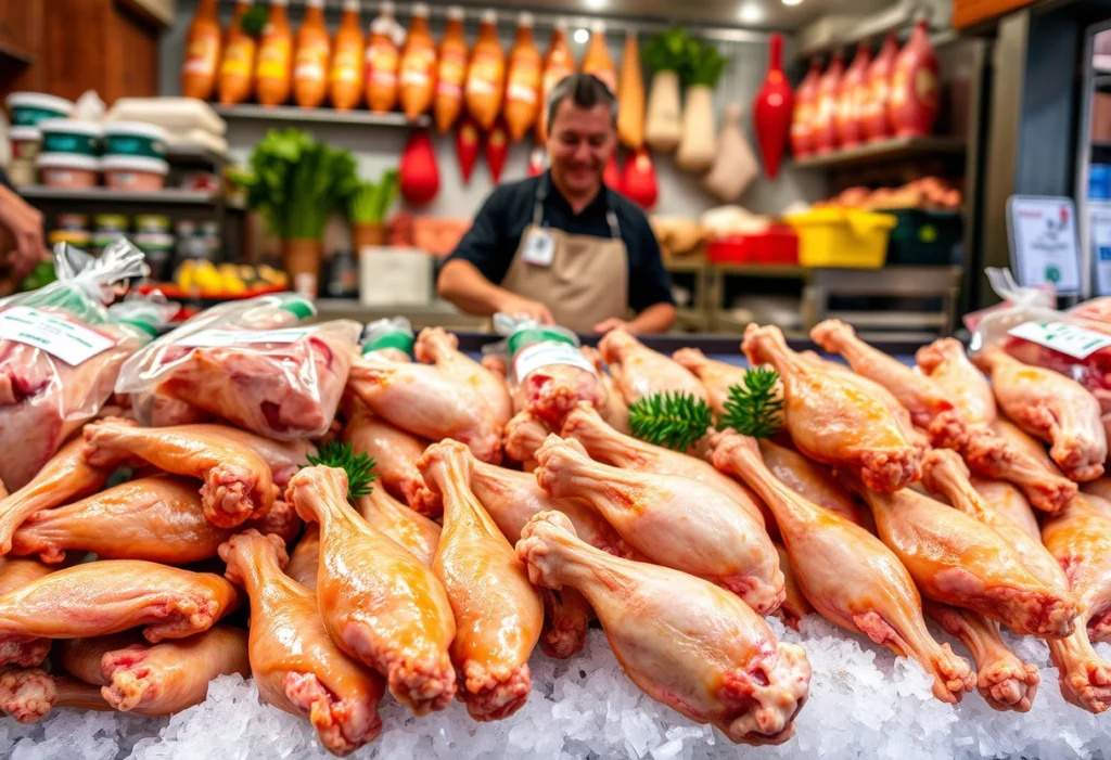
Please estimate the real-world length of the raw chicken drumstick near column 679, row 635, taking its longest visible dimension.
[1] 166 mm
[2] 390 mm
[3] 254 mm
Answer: 1
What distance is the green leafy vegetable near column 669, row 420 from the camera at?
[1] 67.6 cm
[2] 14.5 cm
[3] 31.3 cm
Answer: 1
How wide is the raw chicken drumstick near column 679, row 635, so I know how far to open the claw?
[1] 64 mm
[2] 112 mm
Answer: 1
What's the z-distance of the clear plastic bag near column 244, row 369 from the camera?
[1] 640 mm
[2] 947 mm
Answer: 1
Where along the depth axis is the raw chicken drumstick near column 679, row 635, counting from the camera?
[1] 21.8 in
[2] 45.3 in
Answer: 1
